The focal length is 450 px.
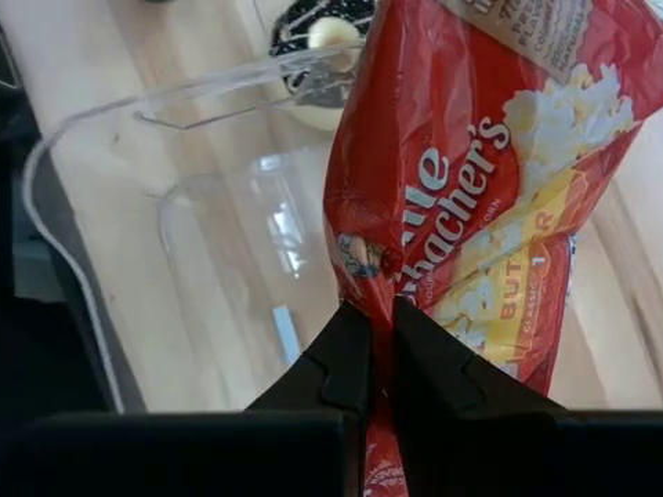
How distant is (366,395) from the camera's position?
6.5cm

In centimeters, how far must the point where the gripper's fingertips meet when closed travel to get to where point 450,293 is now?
1.7

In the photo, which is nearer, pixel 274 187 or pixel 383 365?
pixel 383 365

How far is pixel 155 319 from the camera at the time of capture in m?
0.285

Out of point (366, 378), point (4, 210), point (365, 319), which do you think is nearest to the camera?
point (366, 378)

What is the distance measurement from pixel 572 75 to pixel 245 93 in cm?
22.3

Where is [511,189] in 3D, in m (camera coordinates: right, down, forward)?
(0.040, -0.013, 0.099)

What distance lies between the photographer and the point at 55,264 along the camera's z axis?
0.285 m

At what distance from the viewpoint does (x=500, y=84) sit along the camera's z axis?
9.6cm

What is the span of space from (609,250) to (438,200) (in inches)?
9.80

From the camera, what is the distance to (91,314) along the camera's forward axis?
0.284 m

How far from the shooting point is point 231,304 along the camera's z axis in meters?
0.284

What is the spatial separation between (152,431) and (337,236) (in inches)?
2.46

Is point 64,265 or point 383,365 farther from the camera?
point 64,265

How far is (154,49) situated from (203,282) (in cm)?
15.2

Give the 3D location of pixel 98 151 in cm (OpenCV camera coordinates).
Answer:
(-14.7, -6.1, 28.5)

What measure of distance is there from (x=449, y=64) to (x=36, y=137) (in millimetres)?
286

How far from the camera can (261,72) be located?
0.937 ft

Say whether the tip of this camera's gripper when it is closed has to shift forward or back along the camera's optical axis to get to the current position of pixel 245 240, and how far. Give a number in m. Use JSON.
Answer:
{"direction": "forward", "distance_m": 0.176}

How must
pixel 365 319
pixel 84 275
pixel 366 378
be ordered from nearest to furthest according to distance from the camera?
pixel 366 378, pixel 365 319, pixel 84 275

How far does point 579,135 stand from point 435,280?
0.161 feet

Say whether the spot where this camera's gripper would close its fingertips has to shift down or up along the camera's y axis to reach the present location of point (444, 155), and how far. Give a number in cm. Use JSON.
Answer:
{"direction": "up", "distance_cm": 3.7}

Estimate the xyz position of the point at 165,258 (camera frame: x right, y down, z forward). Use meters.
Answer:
(-0.104, 0.006, 0.285)

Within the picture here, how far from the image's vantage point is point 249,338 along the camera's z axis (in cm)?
28.4

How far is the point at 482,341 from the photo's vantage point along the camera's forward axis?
109mm

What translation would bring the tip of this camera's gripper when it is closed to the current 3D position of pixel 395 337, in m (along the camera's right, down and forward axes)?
(-0.001, -0.001, -0.024)
